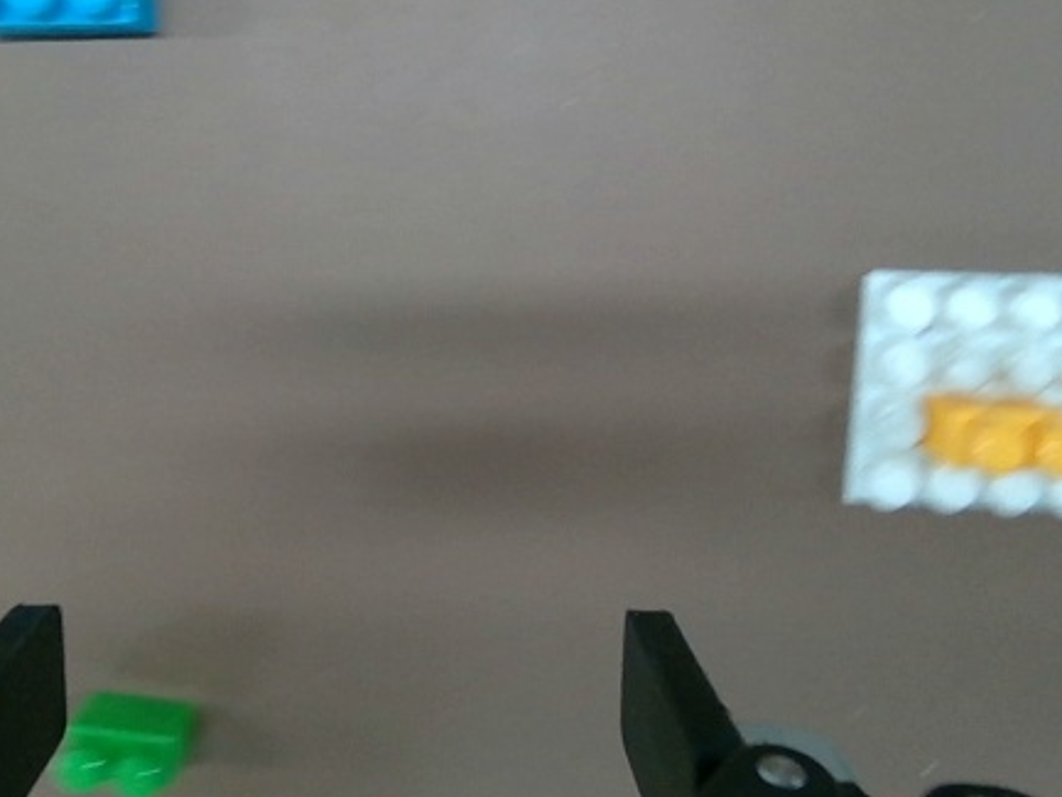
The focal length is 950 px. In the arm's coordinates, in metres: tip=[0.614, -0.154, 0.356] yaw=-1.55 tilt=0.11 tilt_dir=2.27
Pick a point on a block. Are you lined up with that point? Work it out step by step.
Block: pixel (1009, 435)
Spot straight below the gripper: (445, 282)
Offset right in the image ~ 0.284 m
Offset up in the image ~ -0.071 m
Image right, in the arm's axes = (cos(yaw), sin(yaw)) = (cos(-1.55), sin(-1.55)) = (0.021, -1.000)
Image up, in the arm's axes = (-sin(yaw), cos(yaw)) = (1.000, 0.021)
Move = offset right * image right + offset up * image up = 0.284 * (0.021, -1.000) + (-0.071) * (1.000, 0.021) = (-0.065, -0.285) m
New position = tip + move = (0.614, -0.154) + (-0.065, -0.285) = (0.549, -0.439) m
Length of the move = sqrt((-0.065)**2 + (-0.285)**2) = 0.292 m
Lined up (within 0.02 m)? 0.292 >= 0.02, so no
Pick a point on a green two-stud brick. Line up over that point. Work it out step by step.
Green two-stud brick: pixel (126, 744)
Spot straight below the gripper: (445, 282)
Offset right in the image ~ -0.180 m
Offset up in the image ~ -0.257 m
Image right, in the arm's axes = (cos(yaw), sin(yaw)) = (cos(-1.55), sin(-1.55)) = (0.021, -1.000)
Image up, in the arm's axes = (-sin(yaw), cos(yaw)) = (1.000, 0.021)
Move = offset right * image right + offset up * image up = -0.180 * (0.021, -1.000) + (-0.257) * (1.000, 0.021) = (-0.261, 0.175) m
New position = tip + move = (0.614, -0.154) + (-0.261, 0.175) = (0.353, 0.021) m
Length of the move = sqrt((-0.261)**2 + 0.175**2) = 0.314 m
Lined up to begin with (within 0.02 m)? 0.314 >= 0.02, so no
